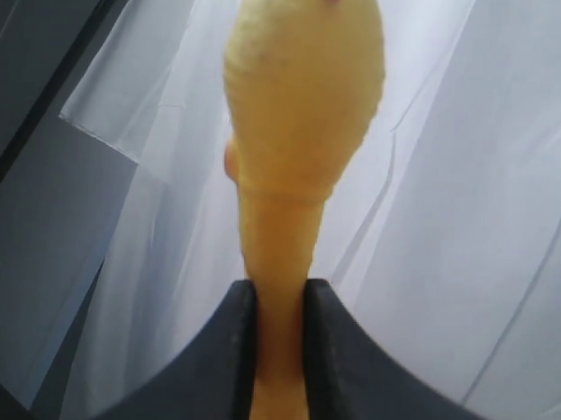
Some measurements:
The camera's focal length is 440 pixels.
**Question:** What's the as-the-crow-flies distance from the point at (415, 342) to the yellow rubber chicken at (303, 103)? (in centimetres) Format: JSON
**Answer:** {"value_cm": 43.3}

